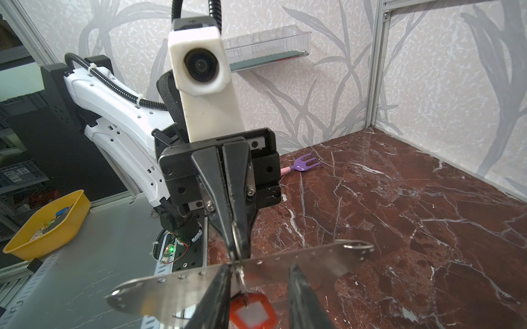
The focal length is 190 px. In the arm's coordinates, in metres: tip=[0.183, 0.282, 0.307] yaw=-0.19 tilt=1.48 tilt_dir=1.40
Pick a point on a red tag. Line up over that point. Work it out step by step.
Red tag: at (260, 310)
Going straight down, the gripper lands at: (255, 275)
Error right in the image ≈ -0.002 m
Error up in the image ≈ -0.007 m
Image right, in the arm's axes = (cos(yaw), sin(yaw)) = (cos(-0.19), sin(-0.19)) = (0.982, -0.189)
Image up, in the arm's axes = (-sin(yaw), cos(yaw)) = (0.189, 0.982)
Move = error right * image right + error up * image up = -0.002 * (0.982, -0.189) + (-0.007) * (0.189, 0.982) = (-0.003, -0.006) m
New position = tip + move = (0.183, 0.282) + (-0.003, -0.006) = (0.180, 0.276) m
Distance to move = sqrt((-0.003)^2 + (-0.006)^2) = 0.007 m
Lined up before the move (within 0.02 m)? 0.007 < 0.02, so yes
